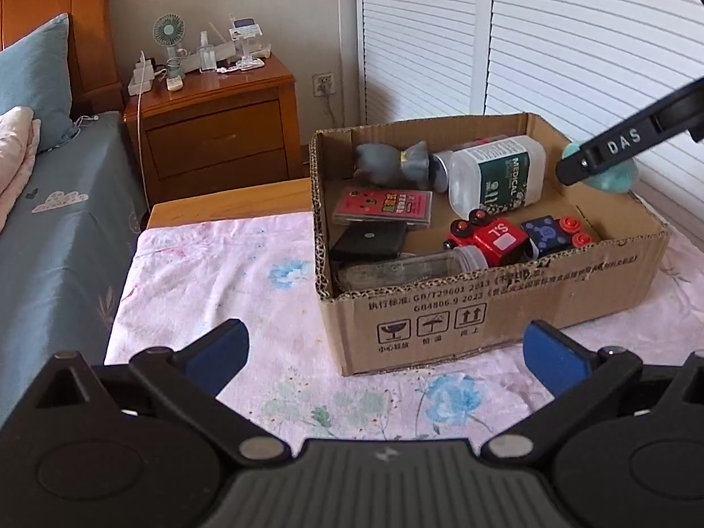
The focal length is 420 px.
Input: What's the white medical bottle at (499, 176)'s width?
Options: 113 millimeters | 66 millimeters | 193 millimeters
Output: 66 millimeters
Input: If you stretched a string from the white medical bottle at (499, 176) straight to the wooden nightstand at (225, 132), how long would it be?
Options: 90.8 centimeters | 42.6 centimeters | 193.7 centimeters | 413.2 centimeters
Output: 90.8 centimeters
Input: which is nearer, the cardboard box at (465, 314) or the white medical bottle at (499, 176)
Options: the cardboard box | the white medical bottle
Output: the cardboard box
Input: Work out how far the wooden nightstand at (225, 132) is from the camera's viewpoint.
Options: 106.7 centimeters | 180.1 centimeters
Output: 106.7 centimeters
